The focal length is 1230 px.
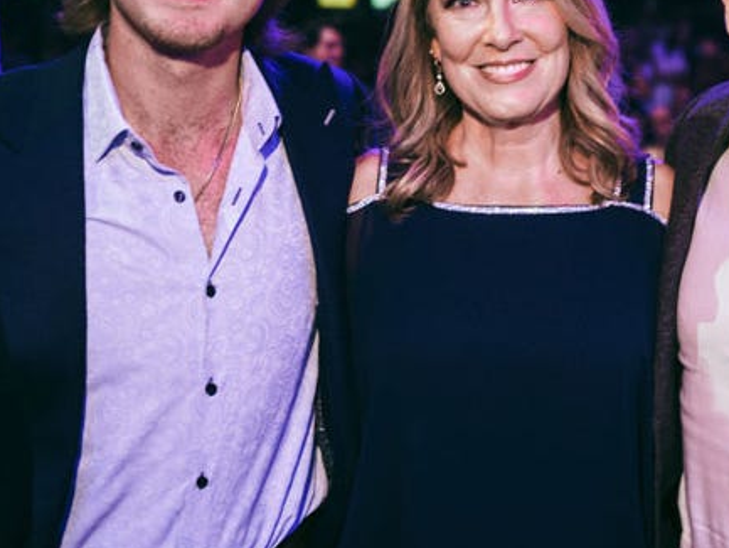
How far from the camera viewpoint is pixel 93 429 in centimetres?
183

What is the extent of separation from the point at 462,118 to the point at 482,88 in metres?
0.17

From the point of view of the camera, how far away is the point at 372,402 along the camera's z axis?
1.89m

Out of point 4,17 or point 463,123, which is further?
point 4,17

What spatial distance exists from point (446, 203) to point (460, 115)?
0.70 ft

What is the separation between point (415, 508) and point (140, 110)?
74cm

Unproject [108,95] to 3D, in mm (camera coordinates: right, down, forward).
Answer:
(-379, -267, 1881)

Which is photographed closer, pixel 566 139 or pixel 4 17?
pixel 566 139

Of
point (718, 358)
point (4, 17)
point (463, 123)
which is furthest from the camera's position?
point (4, 17)

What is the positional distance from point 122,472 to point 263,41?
787 mm

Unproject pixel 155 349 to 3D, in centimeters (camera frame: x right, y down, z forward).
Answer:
(-30, 11, 181)

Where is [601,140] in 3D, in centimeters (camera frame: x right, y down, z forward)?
(39, -22, 199)

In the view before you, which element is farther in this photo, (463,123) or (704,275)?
(463,123)

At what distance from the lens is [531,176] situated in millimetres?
2008

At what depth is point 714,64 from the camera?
839 centimetres

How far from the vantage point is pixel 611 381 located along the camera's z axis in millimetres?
1792

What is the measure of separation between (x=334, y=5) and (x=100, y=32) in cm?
833

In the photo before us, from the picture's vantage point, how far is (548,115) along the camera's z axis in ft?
6.69

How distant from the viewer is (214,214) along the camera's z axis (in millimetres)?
1911

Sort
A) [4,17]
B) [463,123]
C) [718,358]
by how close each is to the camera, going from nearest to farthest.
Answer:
1. [718,358]
2. [463,123]
3. [4,17]

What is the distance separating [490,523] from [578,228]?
18.7 inches

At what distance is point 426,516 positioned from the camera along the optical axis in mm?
1864

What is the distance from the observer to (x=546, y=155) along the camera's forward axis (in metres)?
2.03
